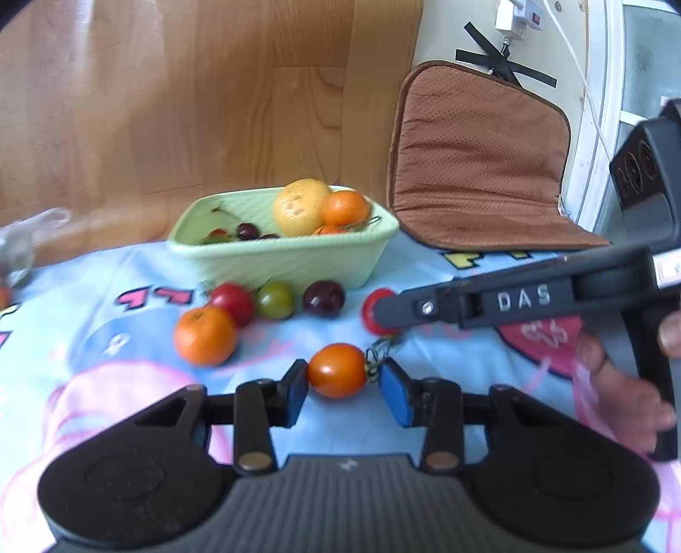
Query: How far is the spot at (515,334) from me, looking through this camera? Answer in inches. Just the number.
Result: 8.1
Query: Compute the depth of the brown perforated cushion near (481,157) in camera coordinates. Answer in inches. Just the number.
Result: 16.4
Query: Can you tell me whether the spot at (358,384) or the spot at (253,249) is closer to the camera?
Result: spot at (358,384)
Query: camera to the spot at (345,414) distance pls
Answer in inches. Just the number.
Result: 6.0
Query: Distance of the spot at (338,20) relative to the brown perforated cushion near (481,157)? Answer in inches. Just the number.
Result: 11.1
